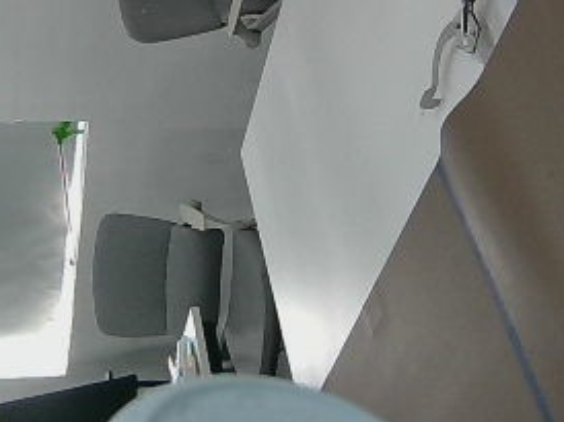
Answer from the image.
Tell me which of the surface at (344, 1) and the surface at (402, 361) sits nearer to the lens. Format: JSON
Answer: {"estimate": "surface at (402, 361)"}
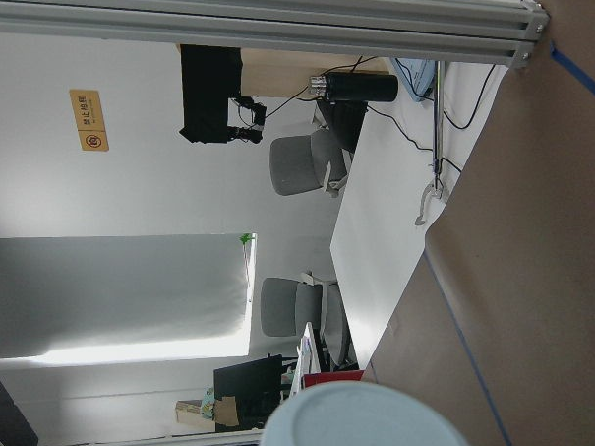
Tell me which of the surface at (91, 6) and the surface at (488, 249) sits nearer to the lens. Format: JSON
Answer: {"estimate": "surface at (91, 6)"}
